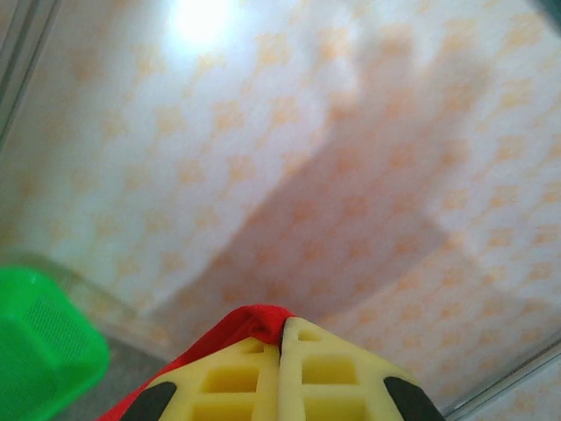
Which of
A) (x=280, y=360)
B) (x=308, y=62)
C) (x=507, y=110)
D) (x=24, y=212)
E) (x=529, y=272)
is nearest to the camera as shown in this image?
(x=280, y=360)

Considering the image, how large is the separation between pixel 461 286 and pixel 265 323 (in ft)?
2.571

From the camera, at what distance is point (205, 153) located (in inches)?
23.29

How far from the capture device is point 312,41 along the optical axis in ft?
1.685

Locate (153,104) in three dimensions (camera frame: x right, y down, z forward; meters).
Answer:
(-0.196, -0.171, 0.551)

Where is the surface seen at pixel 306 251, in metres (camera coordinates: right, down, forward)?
(0.060, 0.080, 0.689)

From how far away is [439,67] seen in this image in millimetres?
536

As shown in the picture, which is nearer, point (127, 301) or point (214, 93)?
point (214, 93)

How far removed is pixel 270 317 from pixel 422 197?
0.623 meters

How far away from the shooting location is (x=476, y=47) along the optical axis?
52.3cm

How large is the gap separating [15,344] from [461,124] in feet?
2.818

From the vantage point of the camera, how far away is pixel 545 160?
61.2 cm

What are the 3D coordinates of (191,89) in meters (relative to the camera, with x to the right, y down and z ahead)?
(-0.134, -0.192, 0.542)

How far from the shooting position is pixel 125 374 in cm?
69.1

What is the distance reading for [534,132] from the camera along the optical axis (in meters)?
0.588

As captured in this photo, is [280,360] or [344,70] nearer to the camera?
[280,360]

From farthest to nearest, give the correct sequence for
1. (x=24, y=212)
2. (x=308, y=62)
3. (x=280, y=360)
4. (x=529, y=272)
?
(x=529, y=272)
(x=24, y=212)
(x=308, y=62)
(x=280, y=360)

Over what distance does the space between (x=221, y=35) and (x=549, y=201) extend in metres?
0.664

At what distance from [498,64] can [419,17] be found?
15.2 cm

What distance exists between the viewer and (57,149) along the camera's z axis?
579 millimetres

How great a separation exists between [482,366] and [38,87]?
1113 mm

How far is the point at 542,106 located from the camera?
1.861 ft

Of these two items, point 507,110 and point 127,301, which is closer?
point 507,110
